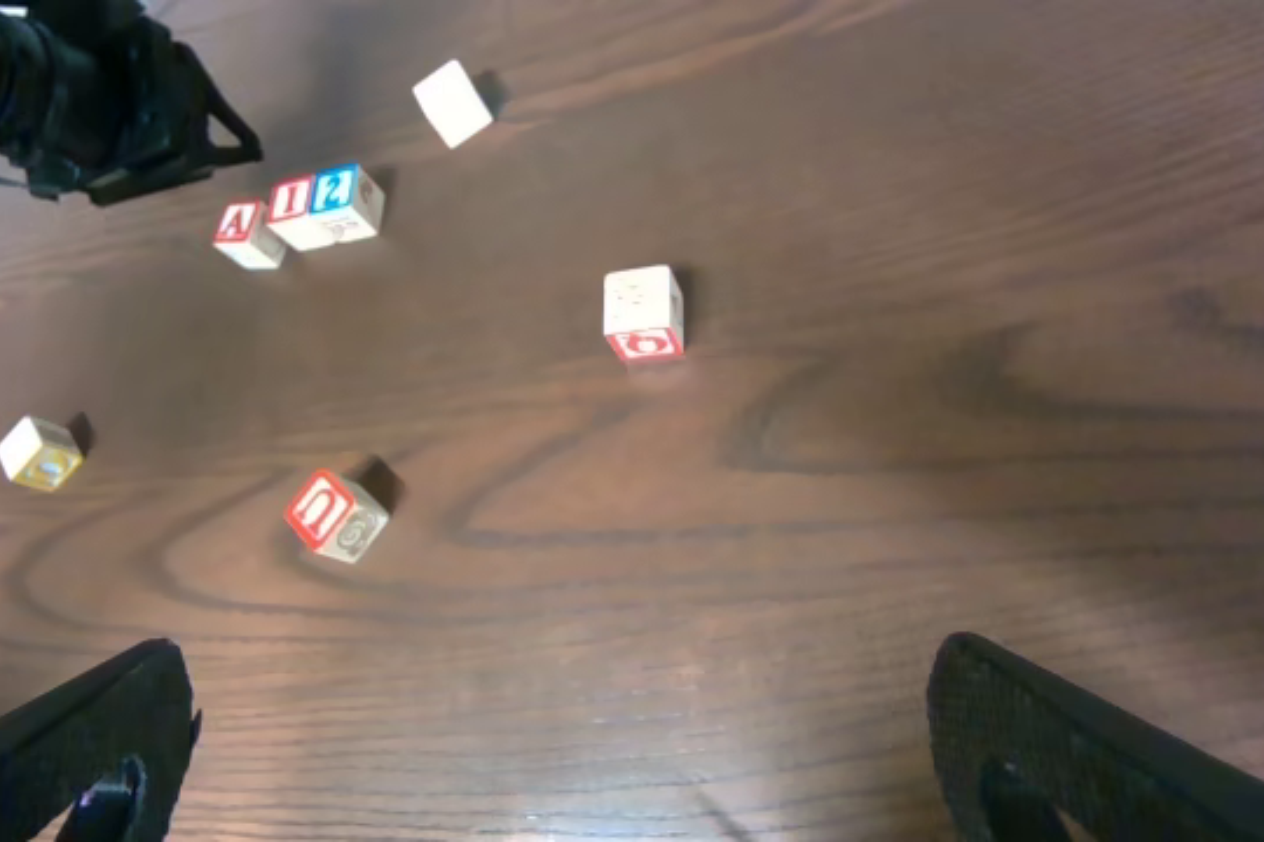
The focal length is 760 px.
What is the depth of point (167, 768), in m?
0.091
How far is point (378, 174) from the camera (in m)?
0.463
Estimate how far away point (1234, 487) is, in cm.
25.4
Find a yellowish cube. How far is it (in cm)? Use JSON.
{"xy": [36, 452], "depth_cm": 45.1}
